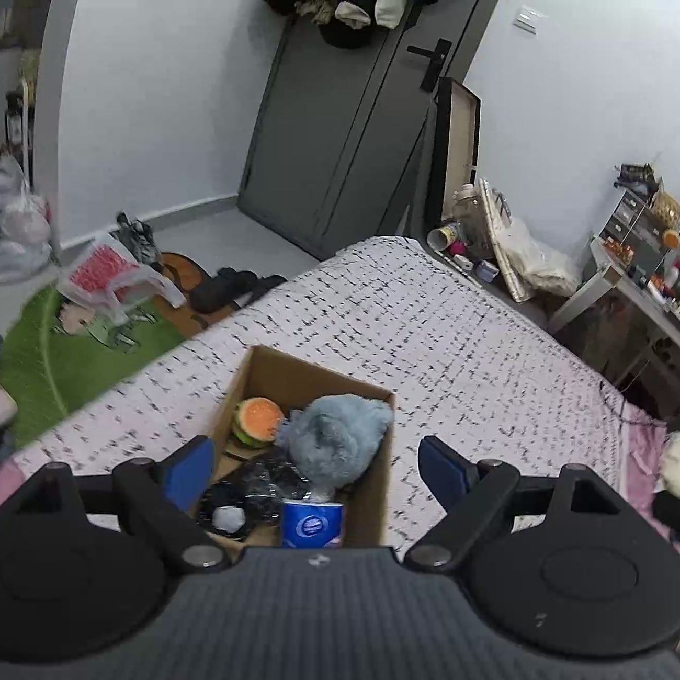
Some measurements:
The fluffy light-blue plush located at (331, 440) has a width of 10 cm.
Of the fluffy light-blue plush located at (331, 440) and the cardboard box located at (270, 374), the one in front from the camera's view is the fluffy light-blue plush.
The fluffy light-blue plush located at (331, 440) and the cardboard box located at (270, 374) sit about 10 cm from each other.
